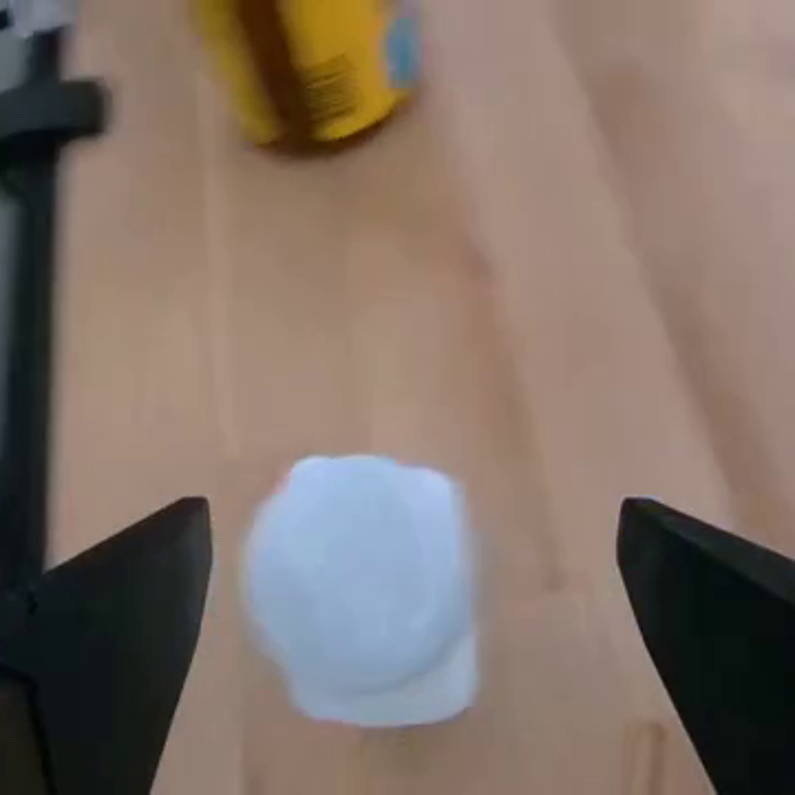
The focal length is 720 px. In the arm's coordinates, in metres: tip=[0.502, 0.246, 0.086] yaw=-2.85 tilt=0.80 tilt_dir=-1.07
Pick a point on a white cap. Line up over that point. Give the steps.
White cap: pixel (361, 586)
Going straight down, the gripper lands at: (430, 541)
Gap right in the picture ≈ -0.012 m
Gap up in the picture ≈ -0.008 m
Picture right, in the arm's axes = (cos(yaw), sin(yaw)) = (cos(-2.85), sin(-2.85)) = (-0.958, -0.287)
Picture up, in the arm's axes = (-sin(yaw), cos(yaw)) = (0.287, -0.958)
Move = gap right × picture right + gap up × picture up = -0.012 × (-0.958, -0.287) + (-0.008) × (0.287, -0.958) = (0.009, 0.011) m
New position = tip + move = (0.502, 0.246) + (0.009, 0.011) = (0.511, 0.257) m
Length of the move = √(0.009² + 0.011²) = 0.014 m
Lined up before the move (within 0.02 m)? 0.014 < 0.02, so yes
